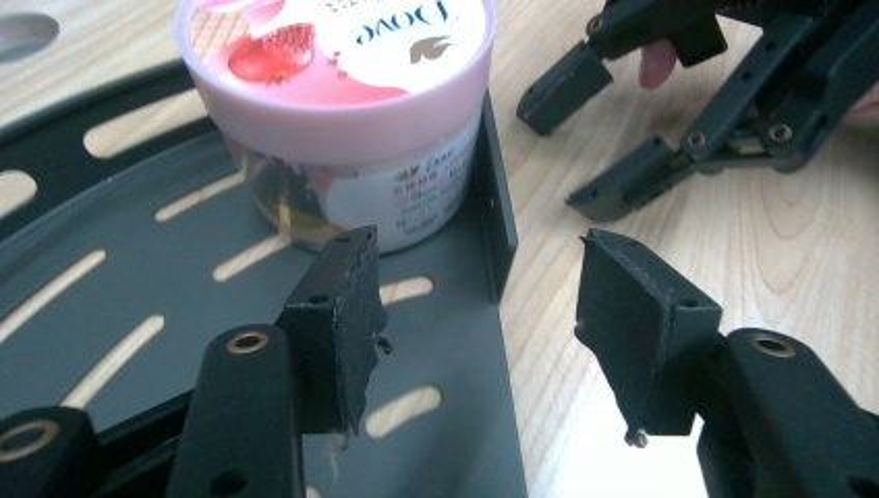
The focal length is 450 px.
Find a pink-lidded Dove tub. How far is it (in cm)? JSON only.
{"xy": [343, 81], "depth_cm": 12.1}
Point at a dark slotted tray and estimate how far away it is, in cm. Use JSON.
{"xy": [450, 455], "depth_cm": 13.3}
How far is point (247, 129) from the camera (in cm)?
12.5
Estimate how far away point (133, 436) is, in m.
0.06
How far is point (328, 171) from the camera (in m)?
0.13
